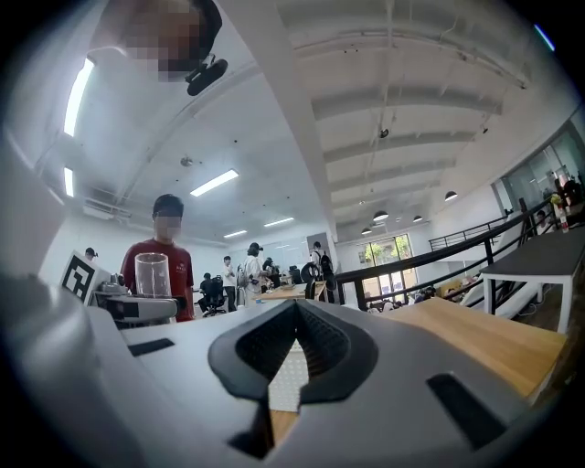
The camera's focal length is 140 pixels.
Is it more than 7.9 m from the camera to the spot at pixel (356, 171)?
nope
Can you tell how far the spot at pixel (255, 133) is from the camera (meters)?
I'd say 2.27 m.
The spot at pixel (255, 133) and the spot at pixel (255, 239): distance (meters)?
About 4.63 m, straight-line.
